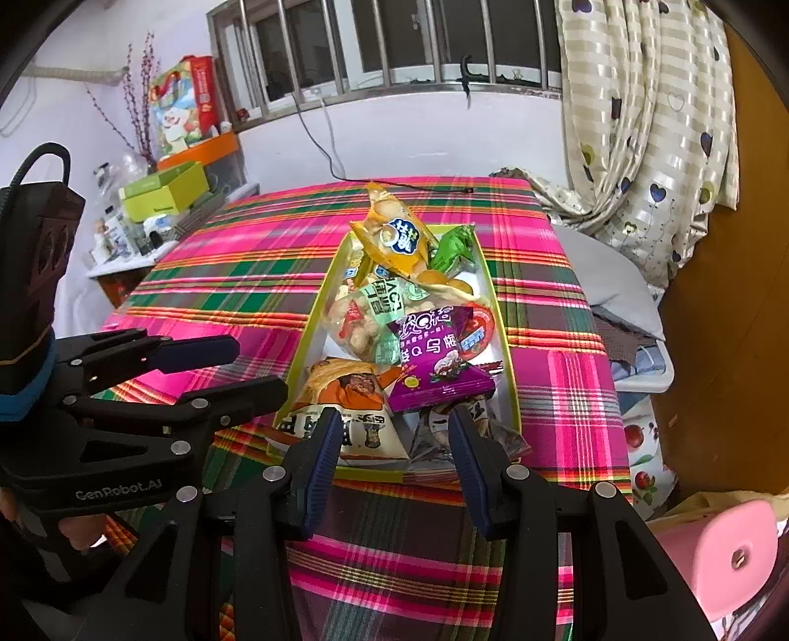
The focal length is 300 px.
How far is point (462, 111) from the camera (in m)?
0.623
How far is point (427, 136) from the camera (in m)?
0.698
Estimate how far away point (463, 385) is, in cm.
17.2
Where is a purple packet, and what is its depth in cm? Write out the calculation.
Position in the image: (437, 374)
Edge pixels: (424, 311), (443, 402)
Size in pixels = sqrt((443 - 424)^2 + (402 - 311)^2) = 93 px
Physical size ≈ 5.8 cm
Distance from the camera = focal length * physical size / size in pixels = 300 * 5.8 / 93 = 18.7 cm
